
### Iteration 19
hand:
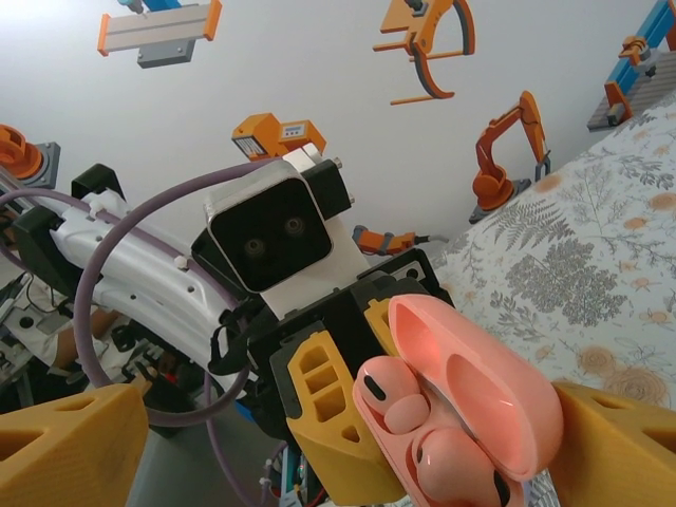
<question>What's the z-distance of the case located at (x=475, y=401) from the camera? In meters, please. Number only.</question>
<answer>0.092</answer>
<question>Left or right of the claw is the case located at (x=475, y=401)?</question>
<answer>right</answer>

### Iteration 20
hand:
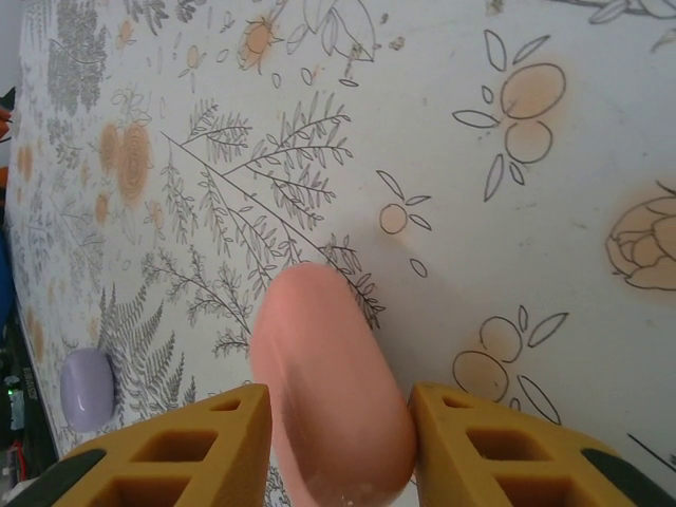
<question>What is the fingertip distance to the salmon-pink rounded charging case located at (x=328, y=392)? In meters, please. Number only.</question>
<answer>0.006</answer>

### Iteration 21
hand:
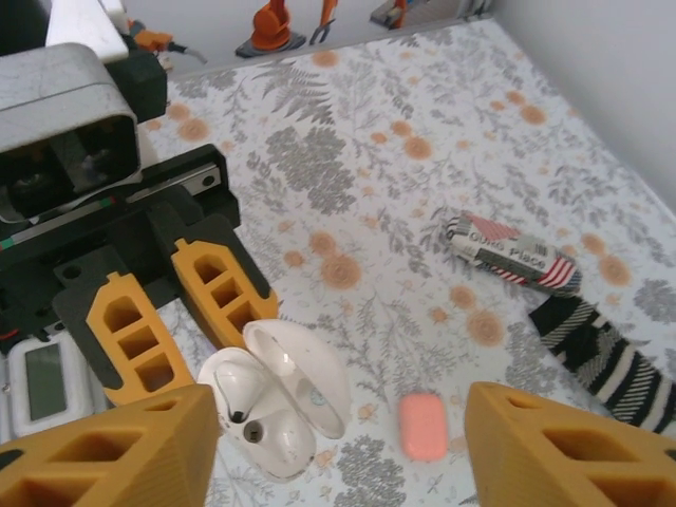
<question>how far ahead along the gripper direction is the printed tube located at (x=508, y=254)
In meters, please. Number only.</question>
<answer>0.352</answer>
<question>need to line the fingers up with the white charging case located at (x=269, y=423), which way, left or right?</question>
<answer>left</answer>
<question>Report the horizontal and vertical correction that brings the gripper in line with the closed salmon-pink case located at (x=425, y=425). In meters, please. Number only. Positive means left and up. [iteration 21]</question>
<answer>-0.080, -0.247</answer>
